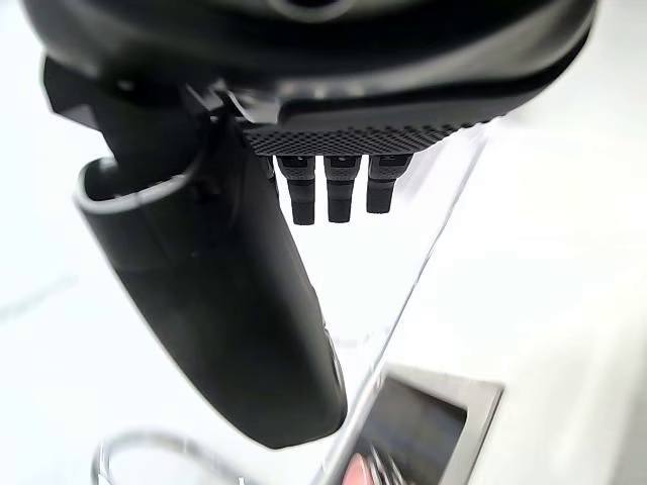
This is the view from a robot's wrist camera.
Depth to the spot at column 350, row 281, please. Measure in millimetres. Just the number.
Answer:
664
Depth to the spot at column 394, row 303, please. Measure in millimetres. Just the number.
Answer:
647
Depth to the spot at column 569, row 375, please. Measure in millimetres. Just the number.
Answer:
189
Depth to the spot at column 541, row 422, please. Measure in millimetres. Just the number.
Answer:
191
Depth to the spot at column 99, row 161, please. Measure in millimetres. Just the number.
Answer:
48
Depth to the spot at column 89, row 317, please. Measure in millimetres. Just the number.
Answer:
485
